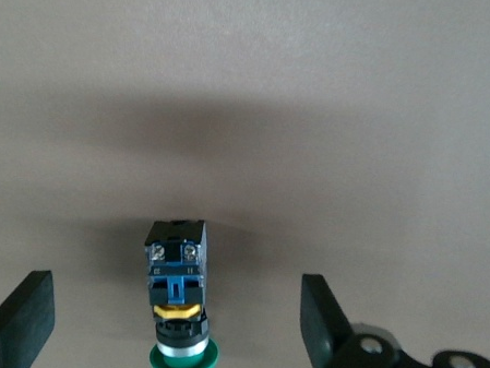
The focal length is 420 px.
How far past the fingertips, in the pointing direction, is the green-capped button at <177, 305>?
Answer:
47 mm
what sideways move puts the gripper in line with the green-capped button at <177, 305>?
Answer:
left by 5 mm
